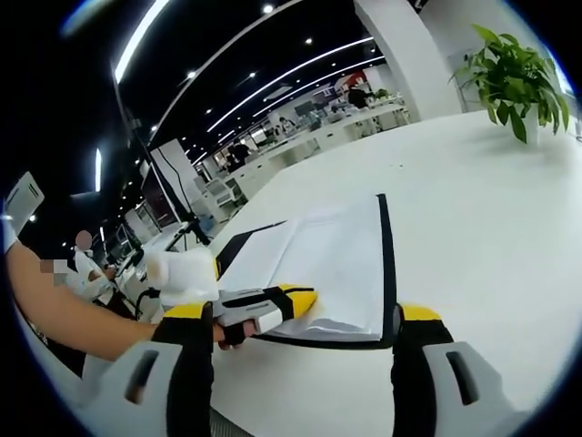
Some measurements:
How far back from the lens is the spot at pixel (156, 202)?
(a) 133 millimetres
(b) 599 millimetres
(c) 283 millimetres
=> (b) 599 millimetres
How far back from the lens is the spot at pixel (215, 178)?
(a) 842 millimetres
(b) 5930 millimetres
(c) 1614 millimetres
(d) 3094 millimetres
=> (d) 3094 millimetres
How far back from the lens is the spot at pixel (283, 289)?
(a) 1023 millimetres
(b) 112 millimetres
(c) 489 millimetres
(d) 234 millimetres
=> (d) 234 millimetres
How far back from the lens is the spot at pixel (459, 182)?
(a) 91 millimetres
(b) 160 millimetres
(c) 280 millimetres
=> (c) 280 millimetres
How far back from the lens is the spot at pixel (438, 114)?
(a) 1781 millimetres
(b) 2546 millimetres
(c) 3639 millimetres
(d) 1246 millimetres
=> (a) 1781 millimetres
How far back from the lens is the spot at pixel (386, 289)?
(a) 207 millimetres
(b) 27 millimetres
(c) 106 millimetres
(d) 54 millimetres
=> (a) 207 millimetres
